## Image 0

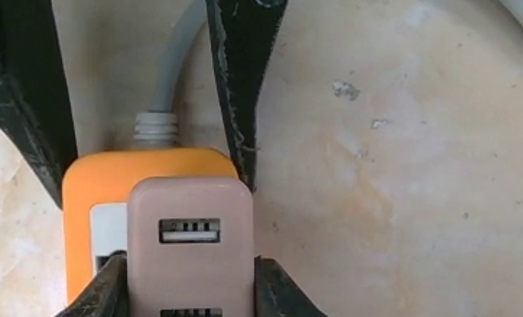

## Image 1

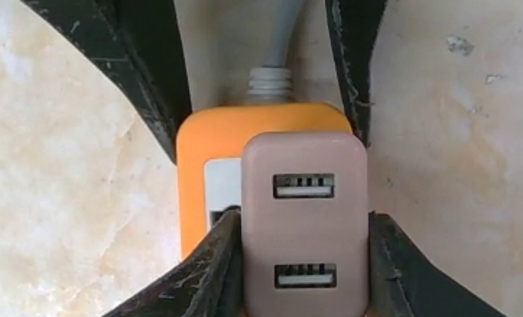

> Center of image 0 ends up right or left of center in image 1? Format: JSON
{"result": "right"}
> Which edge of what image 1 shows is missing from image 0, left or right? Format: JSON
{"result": "left"}
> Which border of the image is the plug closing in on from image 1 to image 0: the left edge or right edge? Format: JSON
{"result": "left edge"}
